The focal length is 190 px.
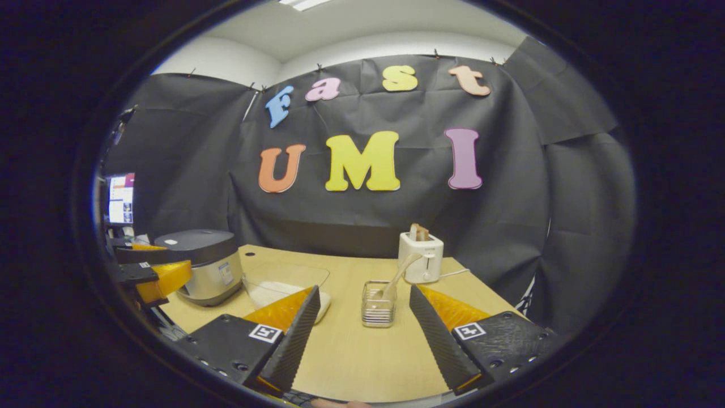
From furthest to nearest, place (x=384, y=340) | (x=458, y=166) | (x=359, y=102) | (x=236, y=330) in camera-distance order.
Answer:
1. (x=359, y=102)
2. (x=458, y=166)
3. (x=384, y=340)
4. (x=236, y=330)

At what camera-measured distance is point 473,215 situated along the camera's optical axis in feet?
2.270

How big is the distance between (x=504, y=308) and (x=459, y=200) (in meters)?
0.521

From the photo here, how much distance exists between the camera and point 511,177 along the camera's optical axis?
59.6 cm

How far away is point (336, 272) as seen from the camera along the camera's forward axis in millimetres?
682

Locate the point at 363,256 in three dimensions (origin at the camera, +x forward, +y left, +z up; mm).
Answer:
(857, -17, -190)

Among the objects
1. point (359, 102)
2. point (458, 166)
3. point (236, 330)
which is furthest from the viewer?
point (359, 102)

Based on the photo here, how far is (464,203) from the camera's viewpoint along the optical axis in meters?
0.696

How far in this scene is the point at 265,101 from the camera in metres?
0.995

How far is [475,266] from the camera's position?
2.305 ft

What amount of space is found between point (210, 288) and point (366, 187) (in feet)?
2.403

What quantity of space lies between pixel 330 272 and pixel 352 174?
19.53 inches

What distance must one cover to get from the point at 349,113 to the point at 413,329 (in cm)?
104.3

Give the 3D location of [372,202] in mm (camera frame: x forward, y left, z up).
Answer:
(814, -56, 93)

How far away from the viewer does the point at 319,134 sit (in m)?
0.882

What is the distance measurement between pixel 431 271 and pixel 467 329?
0.523 meters

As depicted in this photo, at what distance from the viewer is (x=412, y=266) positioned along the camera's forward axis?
1.836ft

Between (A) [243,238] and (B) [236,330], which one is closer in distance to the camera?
(B) [236,330]

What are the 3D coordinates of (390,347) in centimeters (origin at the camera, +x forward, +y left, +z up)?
(27.3, -5.9, -27.4)

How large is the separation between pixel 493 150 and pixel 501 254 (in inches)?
20.71

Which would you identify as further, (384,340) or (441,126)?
(441,126)

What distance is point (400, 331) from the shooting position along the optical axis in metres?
0.327

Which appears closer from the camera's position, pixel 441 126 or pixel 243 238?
pixel 441 126
